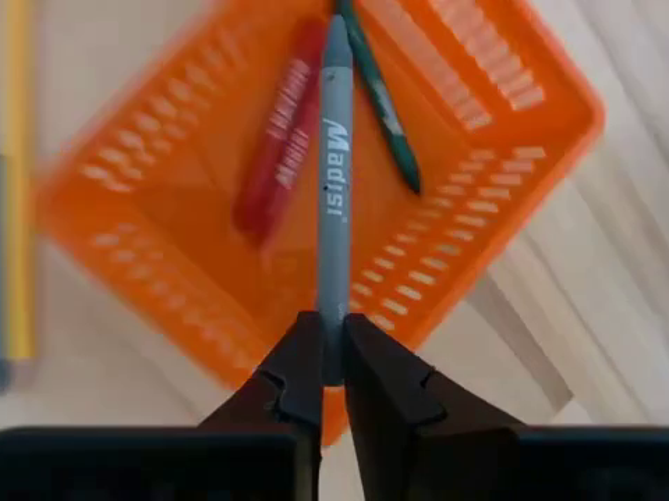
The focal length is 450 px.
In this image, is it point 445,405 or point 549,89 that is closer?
point 445,405

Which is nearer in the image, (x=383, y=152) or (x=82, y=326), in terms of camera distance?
(x=82, y=326)

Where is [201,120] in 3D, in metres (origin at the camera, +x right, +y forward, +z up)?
(-0.051, 0.171, 0.050)

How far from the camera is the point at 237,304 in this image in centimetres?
18.4

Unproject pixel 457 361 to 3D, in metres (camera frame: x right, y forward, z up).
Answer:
(0.058, 0.219, -0.052)

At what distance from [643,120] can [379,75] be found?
0.487 feet

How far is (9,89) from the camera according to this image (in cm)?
15.3

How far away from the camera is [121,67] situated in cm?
16.5

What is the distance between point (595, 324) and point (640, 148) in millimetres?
93

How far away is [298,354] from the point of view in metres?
0.08

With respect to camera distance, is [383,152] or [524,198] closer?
[524,198]

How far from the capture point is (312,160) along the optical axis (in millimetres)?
190

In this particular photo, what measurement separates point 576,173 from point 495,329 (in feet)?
0.28

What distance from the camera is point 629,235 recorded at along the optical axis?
24.7 cm

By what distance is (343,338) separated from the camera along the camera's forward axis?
9.9 centimetres

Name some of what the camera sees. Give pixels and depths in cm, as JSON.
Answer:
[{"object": "grey crayon", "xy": [333, 180], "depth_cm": 10.6}, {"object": "red crayon", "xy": [280, 146], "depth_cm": 17.8}]

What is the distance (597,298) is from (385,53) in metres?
0.16

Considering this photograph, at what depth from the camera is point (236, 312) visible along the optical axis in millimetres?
181
